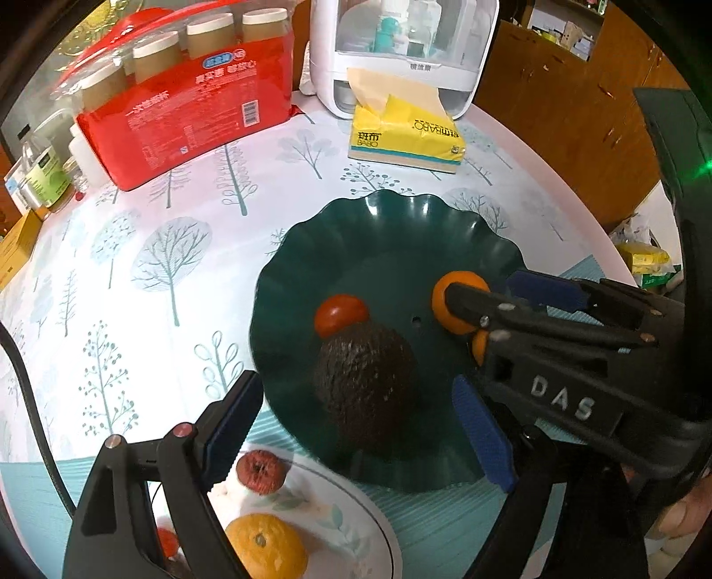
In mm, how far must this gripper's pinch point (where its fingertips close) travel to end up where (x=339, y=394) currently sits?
14

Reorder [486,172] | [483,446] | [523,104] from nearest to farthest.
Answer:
[483,446]
[486,172]
[523,104]

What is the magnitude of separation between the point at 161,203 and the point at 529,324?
35.4cm

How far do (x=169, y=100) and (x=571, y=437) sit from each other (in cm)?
53.4

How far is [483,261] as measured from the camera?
22.5 cm

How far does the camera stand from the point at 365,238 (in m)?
0.227

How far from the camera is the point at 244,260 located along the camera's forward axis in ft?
0.722

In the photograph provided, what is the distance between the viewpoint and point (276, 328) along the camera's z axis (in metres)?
0.178

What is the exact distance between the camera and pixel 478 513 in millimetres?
143

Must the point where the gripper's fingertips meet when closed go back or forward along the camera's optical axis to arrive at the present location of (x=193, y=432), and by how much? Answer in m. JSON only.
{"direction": "back", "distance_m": 0.062}

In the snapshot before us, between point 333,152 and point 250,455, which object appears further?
point 333,152

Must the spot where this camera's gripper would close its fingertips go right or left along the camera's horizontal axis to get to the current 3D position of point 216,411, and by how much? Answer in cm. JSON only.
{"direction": "left", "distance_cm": 4.7}

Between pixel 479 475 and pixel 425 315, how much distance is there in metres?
0.124

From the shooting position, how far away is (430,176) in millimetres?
290

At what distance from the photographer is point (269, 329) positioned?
175 millimetres

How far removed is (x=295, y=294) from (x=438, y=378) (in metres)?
0.119

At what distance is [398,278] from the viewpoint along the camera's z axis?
0.216 metres

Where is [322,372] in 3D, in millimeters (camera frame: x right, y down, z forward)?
(-17, 37, 138)

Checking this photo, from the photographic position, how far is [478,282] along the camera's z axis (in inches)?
6.96

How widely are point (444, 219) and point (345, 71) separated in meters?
0.228

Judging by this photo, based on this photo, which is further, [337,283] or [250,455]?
[337,283]

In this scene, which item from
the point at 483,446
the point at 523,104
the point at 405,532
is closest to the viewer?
the point at 483,446

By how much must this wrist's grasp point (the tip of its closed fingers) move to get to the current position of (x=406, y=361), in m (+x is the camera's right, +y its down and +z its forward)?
(0.027, -0.004, 0.006)

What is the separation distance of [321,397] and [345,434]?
26mm

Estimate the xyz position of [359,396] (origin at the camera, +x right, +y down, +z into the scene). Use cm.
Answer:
(0.2, 4.7, 13.0)

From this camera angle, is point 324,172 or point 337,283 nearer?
point 337,283

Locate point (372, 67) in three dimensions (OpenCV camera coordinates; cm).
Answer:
(2.2, -28.7, 24.4)
